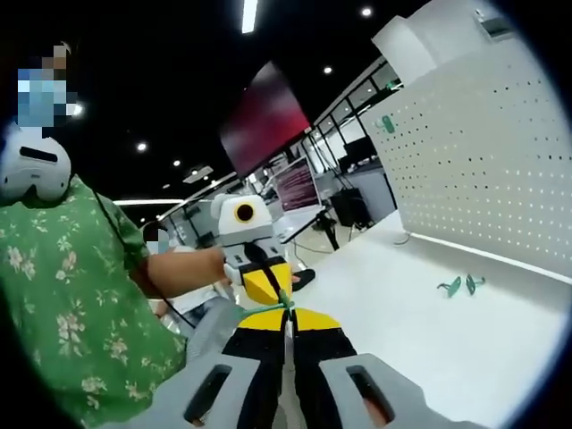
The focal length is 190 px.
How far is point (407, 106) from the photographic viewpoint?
0.275 metres

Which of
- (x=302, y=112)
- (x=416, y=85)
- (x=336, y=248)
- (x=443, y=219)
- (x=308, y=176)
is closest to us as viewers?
(x=416, y=85)

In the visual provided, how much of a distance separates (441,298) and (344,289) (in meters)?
0.240

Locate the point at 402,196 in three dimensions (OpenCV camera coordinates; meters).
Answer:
(0.308, -0.068, 0.445)

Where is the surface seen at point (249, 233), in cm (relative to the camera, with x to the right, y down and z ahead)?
(-5.4, 1.7, 25.3)

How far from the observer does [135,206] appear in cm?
404.6

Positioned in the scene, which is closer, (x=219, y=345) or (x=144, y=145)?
(x=219, y=345)

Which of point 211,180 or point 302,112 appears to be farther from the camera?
point 211,180

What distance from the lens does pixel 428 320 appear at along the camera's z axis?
21.8 cm

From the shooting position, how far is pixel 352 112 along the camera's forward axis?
3933mm

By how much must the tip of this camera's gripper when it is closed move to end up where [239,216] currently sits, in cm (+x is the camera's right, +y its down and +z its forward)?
(-7.8, -6.1, 11.6)

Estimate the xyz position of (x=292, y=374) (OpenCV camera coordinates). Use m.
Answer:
(0.006, 0.270, 0.250)

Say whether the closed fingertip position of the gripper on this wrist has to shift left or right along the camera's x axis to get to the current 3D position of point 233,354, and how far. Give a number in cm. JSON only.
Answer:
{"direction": "left", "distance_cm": 3.3}

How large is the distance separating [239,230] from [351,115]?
4.895 m

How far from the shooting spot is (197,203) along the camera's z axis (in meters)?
5.353

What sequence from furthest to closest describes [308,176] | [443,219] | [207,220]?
1. [207,220]
2. [308,176]
3. [443,219]

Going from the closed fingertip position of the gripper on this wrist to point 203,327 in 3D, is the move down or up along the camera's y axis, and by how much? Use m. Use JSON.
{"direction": "down", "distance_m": 0.121}

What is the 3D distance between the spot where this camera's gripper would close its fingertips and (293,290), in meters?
0.428

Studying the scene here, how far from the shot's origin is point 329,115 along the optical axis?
4577 millimetres

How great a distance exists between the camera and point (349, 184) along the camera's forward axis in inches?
105.85

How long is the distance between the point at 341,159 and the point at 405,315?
2.867 meters

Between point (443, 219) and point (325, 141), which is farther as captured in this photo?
point (325, 141)

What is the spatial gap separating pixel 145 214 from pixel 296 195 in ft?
19.706

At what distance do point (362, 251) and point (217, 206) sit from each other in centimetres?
45.6

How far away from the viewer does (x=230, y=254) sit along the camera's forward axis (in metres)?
0.226

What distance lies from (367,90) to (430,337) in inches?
177.68

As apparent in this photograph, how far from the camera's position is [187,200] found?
5248mm
